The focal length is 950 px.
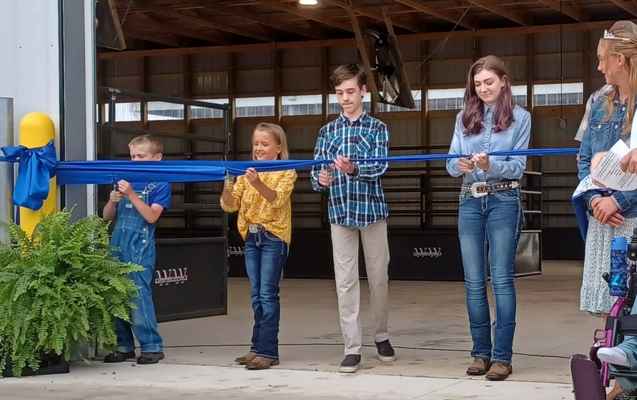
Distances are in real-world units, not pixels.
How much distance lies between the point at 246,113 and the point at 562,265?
7.70m

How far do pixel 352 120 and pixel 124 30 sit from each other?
15386mm

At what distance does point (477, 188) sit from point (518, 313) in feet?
13.1

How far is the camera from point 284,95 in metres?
20.4

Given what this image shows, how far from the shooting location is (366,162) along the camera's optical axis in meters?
4.61

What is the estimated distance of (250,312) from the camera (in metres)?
8.27

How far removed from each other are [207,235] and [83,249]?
1156 centimetres

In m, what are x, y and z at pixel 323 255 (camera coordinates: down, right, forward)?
(0.79, 0.07, 13.62)

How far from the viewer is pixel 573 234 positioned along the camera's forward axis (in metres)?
19.4

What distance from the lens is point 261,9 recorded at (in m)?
17.9

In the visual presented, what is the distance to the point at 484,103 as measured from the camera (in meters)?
4.43

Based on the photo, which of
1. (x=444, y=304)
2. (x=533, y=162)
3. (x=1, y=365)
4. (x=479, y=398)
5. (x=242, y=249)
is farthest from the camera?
(x=533, y=162)

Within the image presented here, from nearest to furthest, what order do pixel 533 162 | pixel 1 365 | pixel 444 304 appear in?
1. pixel 1 365
2. pixel 444 304
3. pixel 533 162

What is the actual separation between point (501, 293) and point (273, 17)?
1471cm

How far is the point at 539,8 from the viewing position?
18.0 m

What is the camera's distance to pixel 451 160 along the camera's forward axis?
4.41 meters

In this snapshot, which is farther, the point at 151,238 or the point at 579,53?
the point at 579,53

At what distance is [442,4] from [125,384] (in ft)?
45.7

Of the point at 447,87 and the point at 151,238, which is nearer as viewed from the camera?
the point at 151,238

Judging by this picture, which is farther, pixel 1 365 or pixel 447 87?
pixel 447 87

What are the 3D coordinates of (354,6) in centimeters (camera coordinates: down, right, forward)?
(-330, 62, 1616)

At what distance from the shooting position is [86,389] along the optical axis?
13.8ft

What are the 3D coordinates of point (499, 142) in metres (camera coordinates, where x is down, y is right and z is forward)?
(-0.26, 0.82, 4.32)
